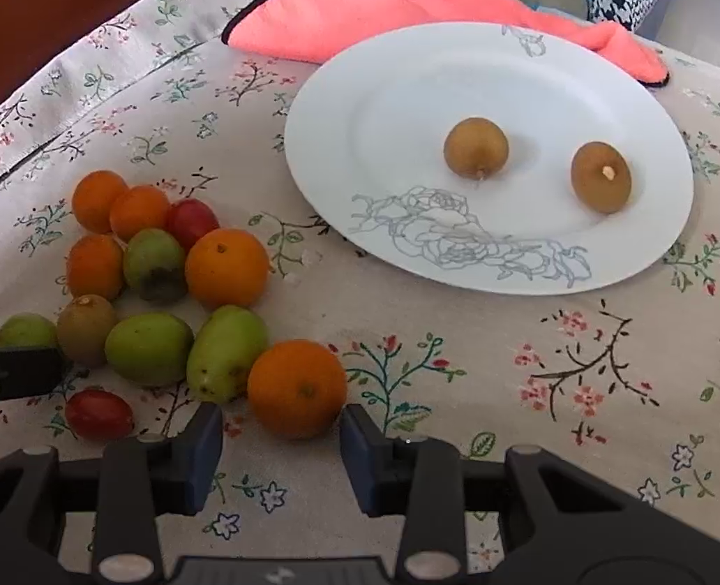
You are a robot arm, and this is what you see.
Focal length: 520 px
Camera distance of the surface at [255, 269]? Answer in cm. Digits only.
19.5

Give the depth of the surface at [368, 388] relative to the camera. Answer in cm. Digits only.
18.0

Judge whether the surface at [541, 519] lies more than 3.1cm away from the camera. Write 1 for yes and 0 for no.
1

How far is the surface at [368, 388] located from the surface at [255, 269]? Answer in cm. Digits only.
6.2

